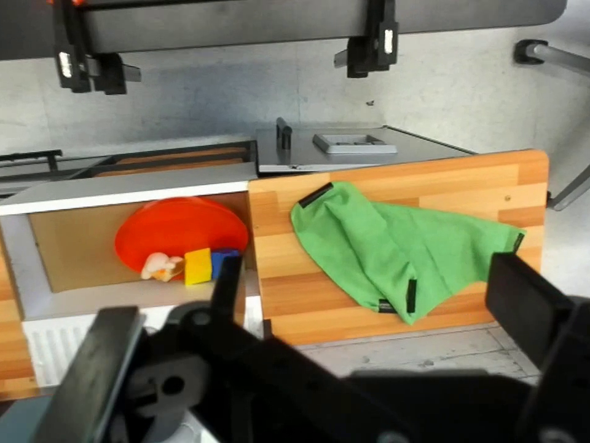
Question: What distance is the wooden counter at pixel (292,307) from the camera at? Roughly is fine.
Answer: Roughly 63 centimeters from the viewpoint.

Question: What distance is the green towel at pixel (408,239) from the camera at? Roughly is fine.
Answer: Roughly 60 centimeters from the viewpoint.

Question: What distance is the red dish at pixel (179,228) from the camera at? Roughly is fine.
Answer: Roughly 65 centimeters from the viewpoint.

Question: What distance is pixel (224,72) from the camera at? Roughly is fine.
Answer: Roughly 114 centimeters from the viewpoint.

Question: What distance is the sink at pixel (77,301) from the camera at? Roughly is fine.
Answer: Roughly 66 centimeters from the viewpoint.

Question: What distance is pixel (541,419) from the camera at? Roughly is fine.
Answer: Roughly 8 centimeters from the viewpoint.

